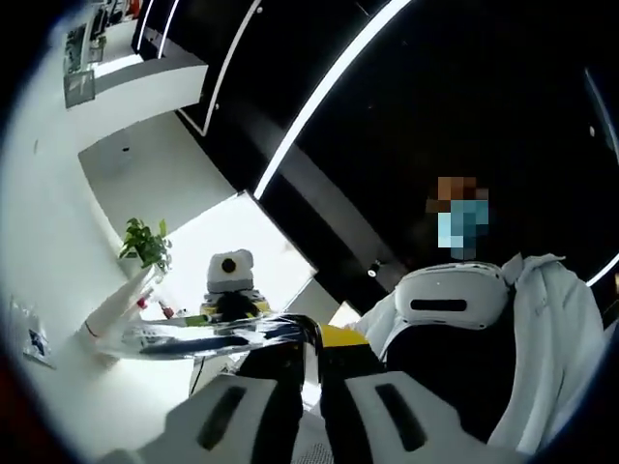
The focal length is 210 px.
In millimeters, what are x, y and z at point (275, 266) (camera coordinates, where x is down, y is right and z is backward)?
(495, -549, -2914)

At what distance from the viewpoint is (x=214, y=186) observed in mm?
2850

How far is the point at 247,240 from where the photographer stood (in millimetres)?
2845

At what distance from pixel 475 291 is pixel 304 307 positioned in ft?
9.445

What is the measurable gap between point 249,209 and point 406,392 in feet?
10.571

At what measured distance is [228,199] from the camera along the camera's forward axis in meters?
2.913

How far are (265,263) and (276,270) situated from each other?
18.3 centimetres

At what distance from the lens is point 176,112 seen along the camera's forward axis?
9.354ft

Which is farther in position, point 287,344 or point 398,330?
point 398,330

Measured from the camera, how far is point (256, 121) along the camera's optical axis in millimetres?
2444

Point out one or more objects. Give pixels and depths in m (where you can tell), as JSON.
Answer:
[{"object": "green sachet", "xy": [208, 333]}, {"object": "green potted plant", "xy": [145, 244], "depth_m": 0.797}, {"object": "white coat", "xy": [556, 329]}]

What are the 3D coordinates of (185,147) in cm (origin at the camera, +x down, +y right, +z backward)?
(-143.8, -216.3, -275.3)

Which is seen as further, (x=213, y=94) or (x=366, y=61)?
(x=213, y=94)

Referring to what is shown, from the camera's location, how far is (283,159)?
89.34 inches

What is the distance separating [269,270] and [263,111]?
7.217 feet

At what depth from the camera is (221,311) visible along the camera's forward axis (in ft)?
0.783

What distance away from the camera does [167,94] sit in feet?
5.926

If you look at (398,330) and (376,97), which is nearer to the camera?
(398,330)
